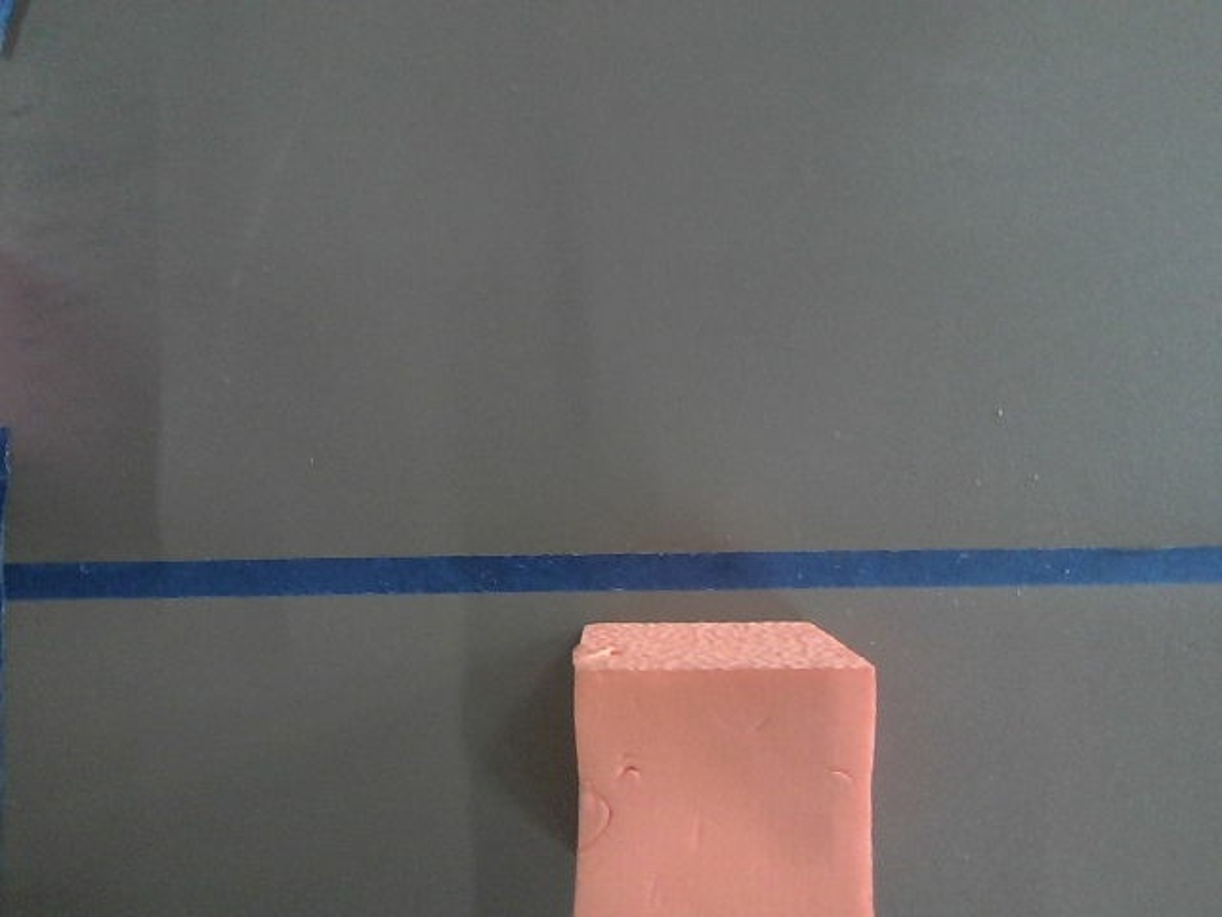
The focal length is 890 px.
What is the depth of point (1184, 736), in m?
0.231
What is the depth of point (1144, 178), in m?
0.240
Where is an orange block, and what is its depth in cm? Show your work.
Position in the image: (728, 734)
Endpoints: (579, 769), (871, 769)
Span in the image = 871 - 579 = 292 px
Physical span ≈ 5.8 cm
Distance = focal length * physical span / span in the image = 890 * 5.8 / 292 = 17.7 cm
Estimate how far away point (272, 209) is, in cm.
24.1
